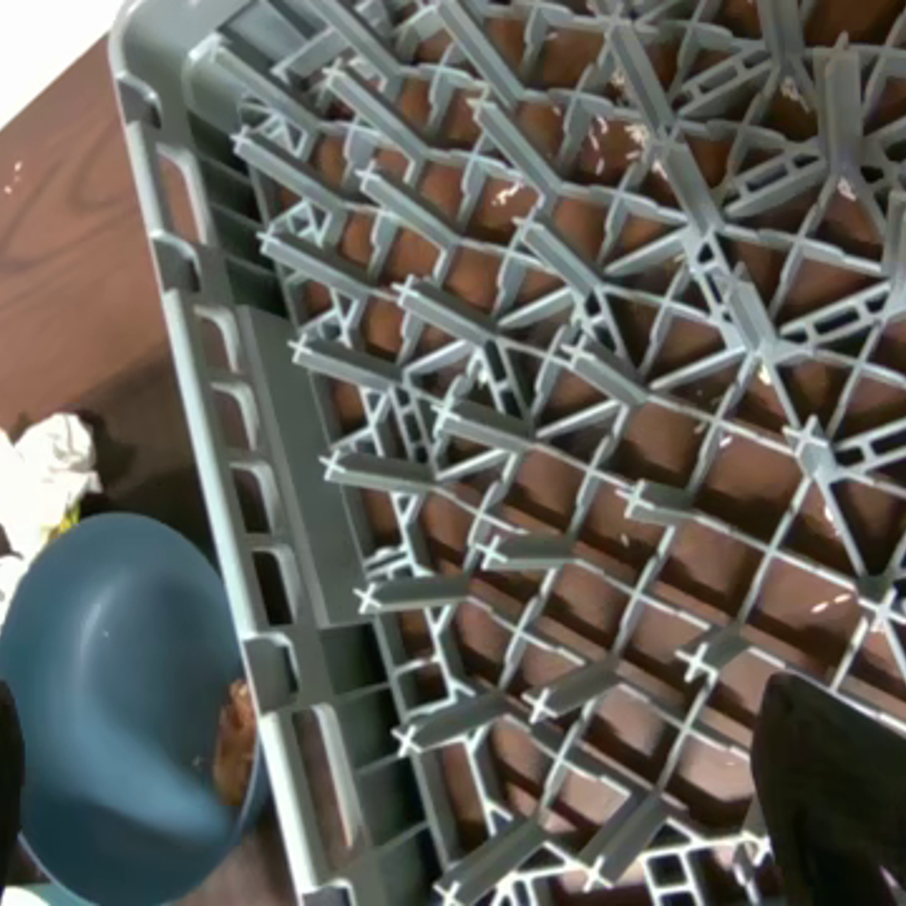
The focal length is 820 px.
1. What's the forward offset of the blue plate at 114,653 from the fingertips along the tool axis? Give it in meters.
0.322m.
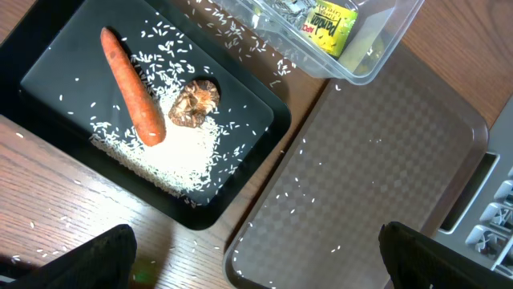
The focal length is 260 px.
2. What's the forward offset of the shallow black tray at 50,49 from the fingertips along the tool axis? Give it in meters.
0.223m.
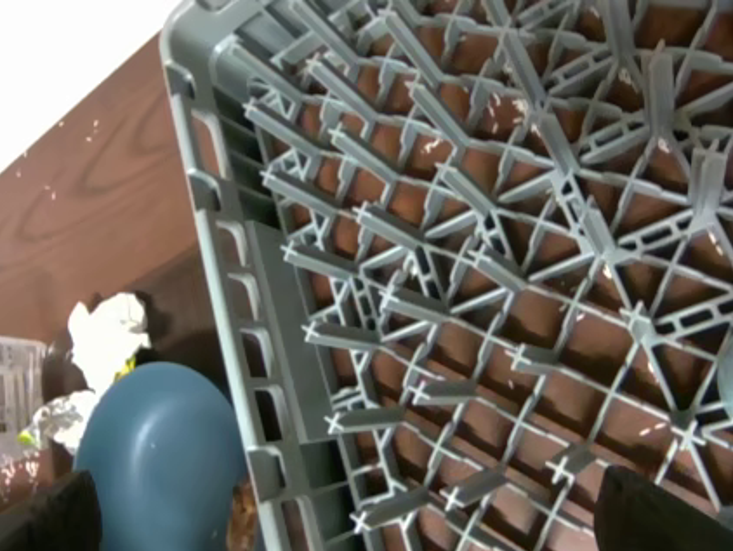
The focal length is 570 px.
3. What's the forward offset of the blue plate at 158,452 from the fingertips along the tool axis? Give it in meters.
0.322m.
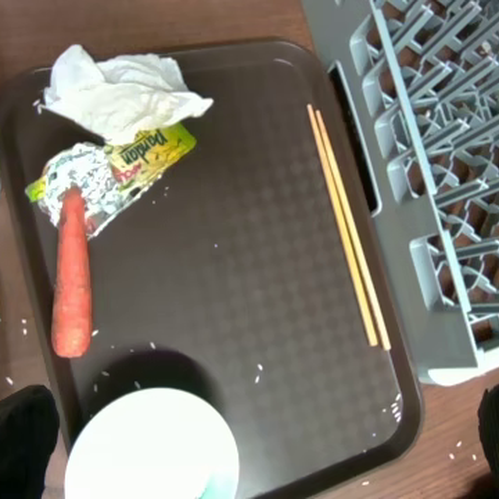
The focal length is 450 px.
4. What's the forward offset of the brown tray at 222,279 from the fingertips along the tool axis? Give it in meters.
0.272m.
